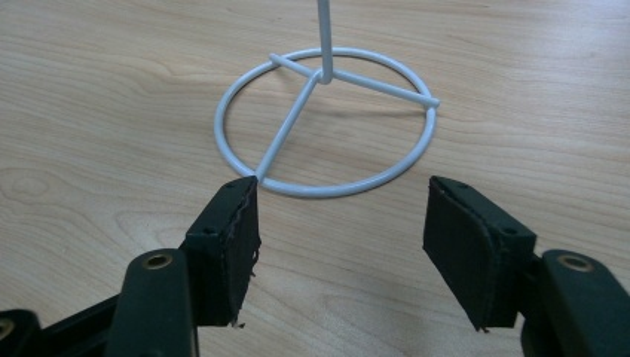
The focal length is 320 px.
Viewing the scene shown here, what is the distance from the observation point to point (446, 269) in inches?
3.57

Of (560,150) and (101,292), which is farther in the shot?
(560,150)

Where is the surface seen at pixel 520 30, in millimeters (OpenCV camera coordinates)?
(158, -113, 244)

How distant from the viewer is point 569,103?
18.9 cm

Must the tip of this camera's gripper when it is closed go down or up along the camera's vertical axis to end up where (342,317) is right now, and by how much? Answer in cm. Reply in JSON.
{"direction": "down", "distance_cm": 4.6}

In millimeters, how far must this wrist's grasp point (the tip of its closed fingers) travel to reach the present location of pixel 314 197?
50

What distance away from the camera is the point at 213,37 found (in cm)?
27.7

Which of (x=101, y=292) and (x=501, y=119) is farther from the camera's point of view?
(x=501, y=119)

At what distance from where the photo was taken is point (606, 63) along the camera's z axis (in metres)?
0.21

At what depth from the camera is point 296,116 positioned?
0.17m

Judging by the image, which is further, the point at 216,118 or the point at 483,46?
the point at 483,46

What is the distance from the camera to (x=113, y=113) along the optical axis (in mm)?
221

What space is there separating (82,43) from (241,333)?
307mm

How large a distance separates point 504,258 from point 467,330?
0.218ft

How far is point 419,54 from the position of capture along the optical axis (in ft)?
0.77

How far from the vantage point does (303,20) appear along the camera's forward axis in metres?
0.28

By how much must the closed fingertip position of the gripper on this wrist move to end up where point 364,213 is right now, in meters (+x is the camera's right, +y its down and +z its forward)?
(0.015, 0.008, 0.042)

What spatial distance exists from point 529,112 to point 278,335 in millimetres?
183

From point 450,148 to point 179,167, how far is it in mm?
152

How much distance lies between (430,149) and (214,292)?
0.14m

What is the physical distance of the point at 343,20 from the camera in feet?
0.91

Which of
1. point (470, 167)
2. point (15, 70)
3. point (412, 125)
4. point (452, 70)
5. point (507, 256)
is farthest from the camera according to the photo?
point (15, 70)

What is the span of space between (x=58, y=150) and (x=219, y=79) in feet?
0.37

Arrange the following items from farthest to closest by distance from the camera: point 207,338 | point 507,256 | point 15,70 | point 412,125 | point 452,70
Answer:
point 15,70
point 452,70
point 412,125
point 207,338
point 507,256

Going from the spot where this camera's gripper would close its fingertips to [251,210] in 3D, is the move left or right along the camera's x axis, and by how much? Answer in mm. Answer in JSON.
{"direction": "left", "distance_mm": 26}

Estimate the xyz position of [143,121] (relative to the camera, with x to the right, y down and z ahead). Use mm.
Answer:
(-113, -39, 213)

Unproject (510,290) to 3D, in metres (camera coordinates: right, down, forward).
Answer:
(0.044, 0.025, 0.071)
